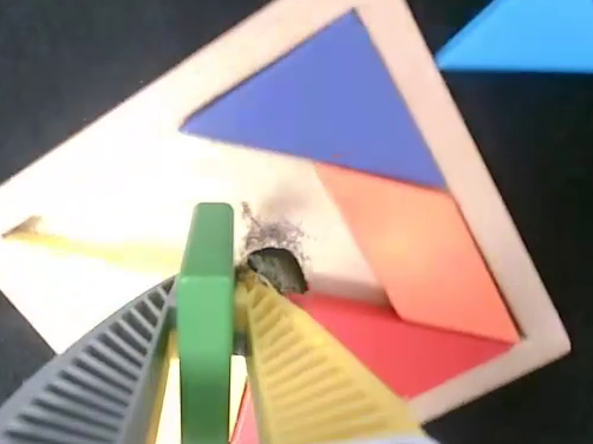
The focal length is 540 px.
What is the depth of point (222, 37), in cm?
12.2
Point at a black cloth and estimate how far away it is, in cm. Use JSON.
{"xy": [2, 40], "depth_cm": 12.4}
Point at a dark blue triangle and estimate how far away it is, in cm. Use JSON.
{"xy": [325, 103], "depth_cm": 12.2}
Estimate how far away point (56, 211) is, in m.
0.136
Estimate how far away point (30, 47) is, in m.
0.125
